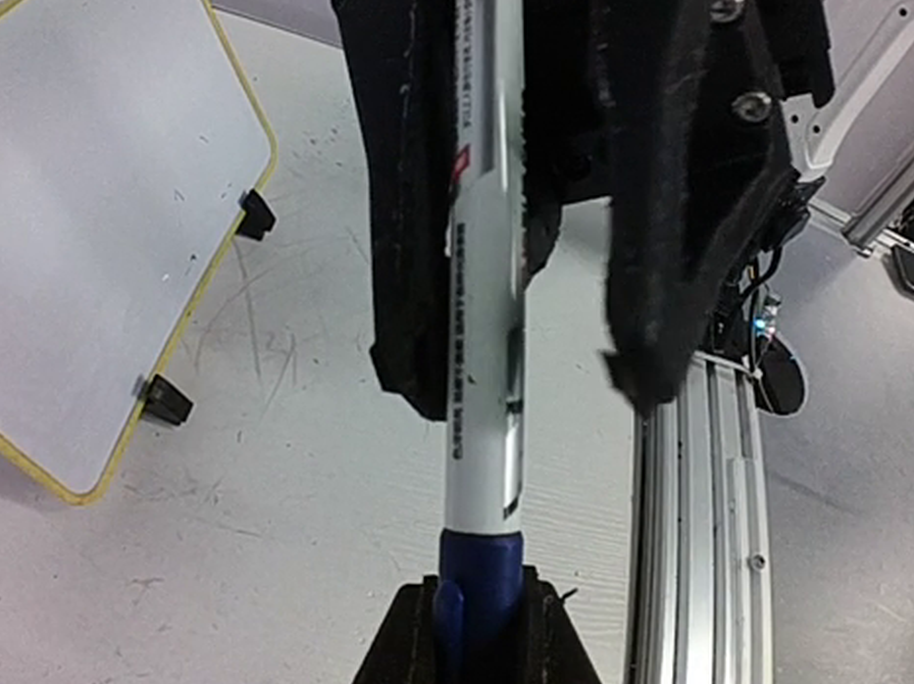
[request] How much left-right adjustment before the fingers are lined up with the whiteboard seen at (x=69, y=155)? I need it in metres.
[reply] Left by 0.209 m.
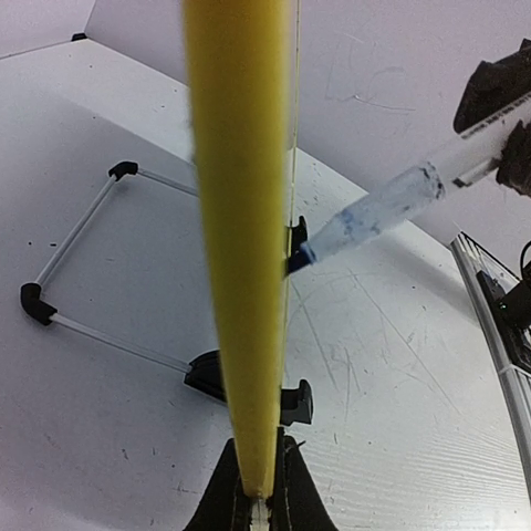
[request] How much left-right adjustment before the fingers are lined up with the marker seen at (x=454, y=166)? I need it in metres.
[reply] Right by 0.038 m.
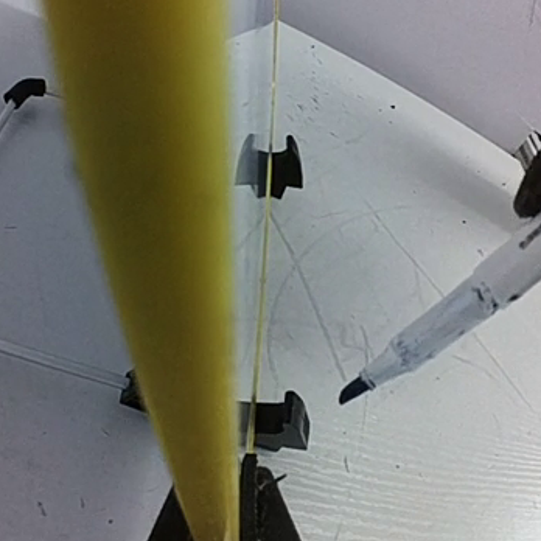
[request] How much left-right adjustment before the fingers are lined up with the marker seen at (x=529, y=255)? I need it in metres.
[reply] Right by 0.053 m.
